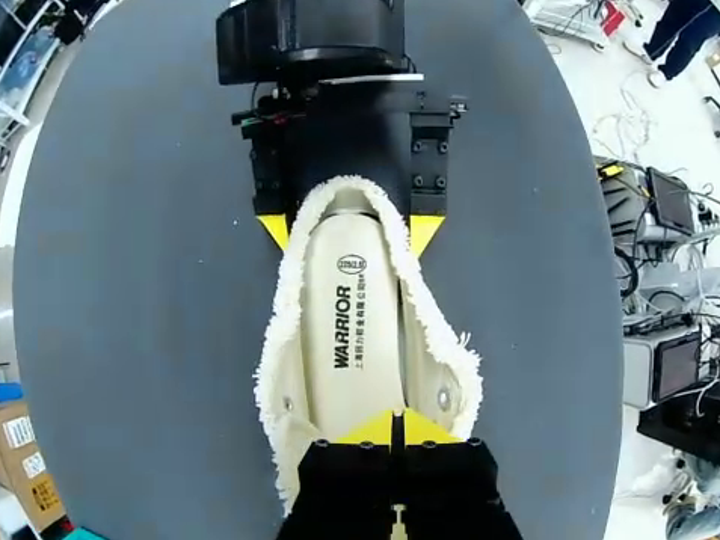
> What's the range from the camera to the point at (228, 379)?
It's about 21.0 centimeters away.
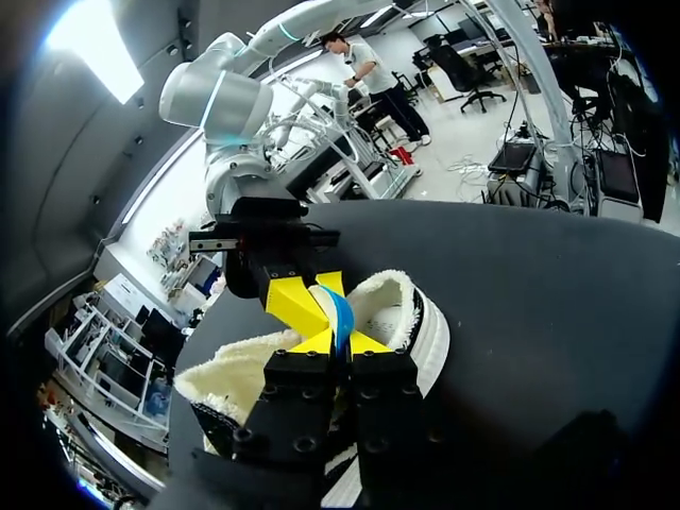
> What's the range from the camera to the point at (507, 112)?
It's about 163.2 centimeters away.
